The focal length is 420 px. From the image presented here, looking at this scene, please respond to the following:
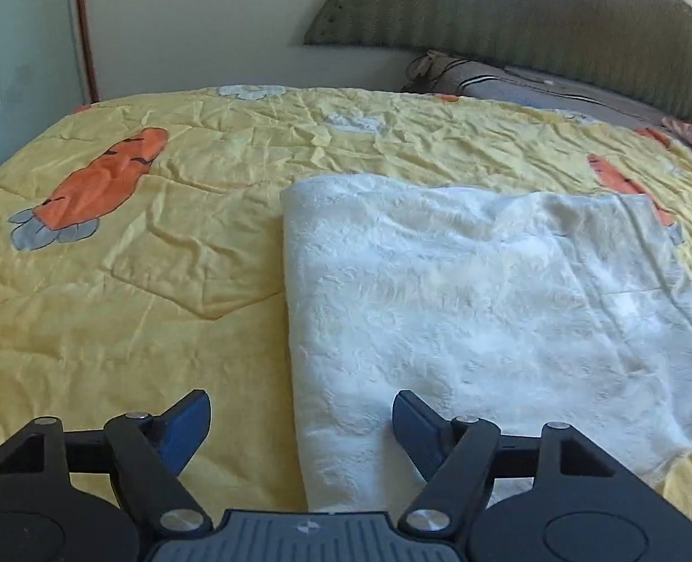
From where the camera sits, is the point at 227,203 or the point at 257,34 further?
the point at 257,34

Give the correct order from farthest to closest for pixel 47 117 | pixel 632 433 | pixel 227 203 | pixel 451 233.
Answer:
pixel 47 117 → pixel 227 203 → pixel 451 233 → pixel 632 433

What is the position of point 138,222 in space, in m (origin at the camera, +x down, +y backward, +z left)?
(-0.045, -0.285, 0.154)

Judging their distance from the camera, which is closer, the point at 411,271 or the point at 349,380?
the point at 349,380

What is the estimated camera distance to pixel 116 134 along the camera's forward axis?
42.5cm

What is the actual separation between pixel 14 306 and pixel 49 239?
0.075 metres

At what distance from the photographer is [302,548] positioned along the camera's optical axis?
0.053 m

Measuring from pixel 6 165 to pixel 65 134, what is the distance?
97 millimetres

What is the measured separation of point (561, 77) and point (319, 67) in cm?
90.4

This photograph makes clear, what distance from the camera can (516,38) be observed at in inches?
47.27

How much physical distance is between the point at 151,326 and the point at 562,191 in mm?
404

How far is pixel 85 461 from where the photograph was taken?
7.9 centimetres

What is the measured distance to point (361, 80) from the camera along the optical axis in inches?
51.32

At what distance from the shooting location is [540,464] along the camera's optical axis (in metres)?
0.077

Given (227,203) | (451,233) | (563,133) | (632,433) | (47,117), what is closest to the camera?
(632,433)

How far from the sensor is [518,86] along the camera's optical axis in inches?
37.56

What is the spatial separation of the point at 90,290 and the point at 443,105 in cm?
55.2

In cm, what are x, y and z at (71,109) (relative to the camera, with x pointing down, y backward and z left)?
(-56.8, -105.3, 86.3)

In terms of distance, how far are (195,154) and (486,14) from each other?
1.254 metres

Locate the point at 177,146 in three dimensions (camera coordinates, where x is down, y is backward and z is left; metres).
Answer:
(-0.142, -0.396, 0.172)

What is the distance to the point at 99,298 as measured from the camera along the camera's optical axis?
0.725 feet

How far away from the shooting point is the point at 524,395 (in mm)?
165
